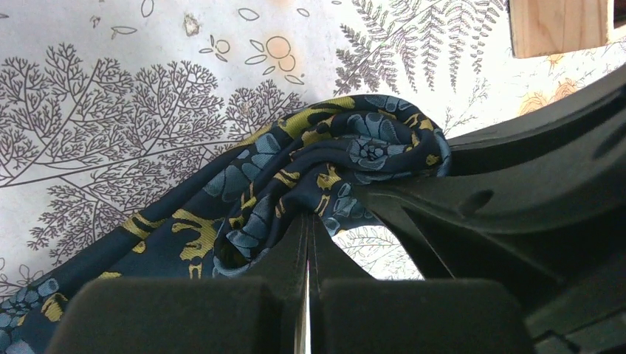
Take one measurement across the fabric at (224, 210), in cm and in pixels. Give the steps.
Actual size ≈ 16.4 cm
Edges: (23, 287), (440, 128)
Size in pixels = sqrt((440 - 23)^2 + (287 - 128)^2) = 446 px
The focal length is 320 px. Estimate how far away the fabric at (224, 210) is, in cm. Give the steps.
Distance = focal length * actual size / size in pixels = 320 * 16.4 / 446 = 11.8 cm
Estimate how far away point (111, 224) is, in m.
0.125
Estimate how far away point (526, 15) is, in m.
0.191
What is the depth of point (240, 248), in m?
0.127
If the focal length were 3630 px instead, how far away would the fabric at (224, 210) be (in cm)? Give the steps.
Distance = focal length * actual size / size in pixels = 3630 * 16.4 / 446 = 133.5 cm
